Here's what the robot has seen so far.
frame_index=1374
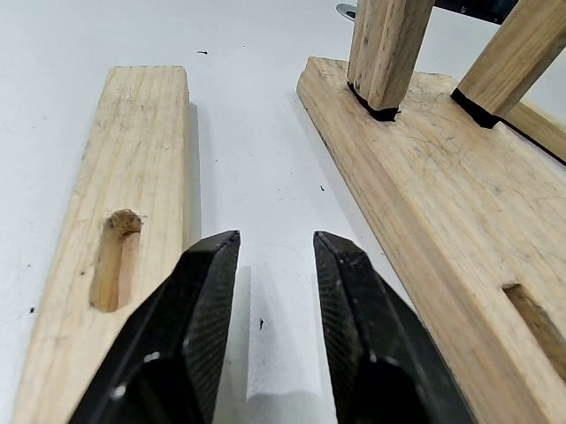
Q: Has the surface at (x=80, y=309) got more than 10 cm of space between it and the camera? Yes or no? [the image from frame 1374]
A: no
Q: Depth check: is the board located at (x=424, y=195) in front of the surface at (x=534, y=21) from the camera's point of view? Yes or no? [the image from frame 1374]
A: yes
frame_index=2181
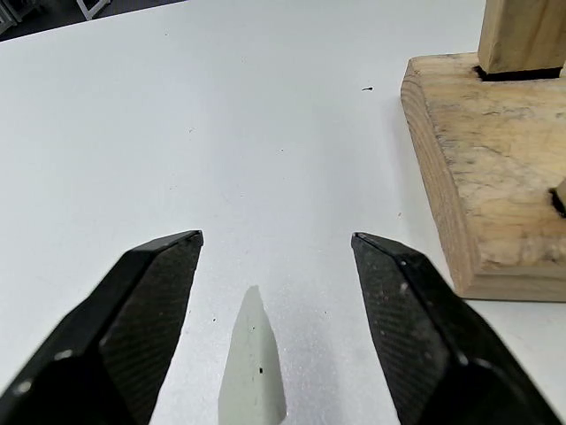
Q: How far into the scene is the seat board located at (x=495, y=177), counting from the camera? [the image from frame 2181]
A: approx. 10.6 cm
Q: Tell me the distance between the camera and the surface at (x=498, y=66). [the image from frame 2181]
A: approx. 13.6 cm
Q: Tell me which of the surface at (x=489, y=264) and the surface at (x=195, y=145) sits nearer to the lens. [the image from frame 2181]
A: the surface at (x=489, y=264)
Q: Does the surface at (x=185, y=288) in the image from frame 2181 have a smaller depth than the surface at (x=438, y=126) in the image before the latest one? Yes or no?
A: yes
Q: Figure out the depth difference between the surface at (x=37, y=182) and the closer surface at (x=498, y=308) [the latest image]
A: approx. 7.7 cm
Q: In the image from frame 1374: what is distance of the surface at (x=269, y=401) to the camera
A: approx. 8.8 cm
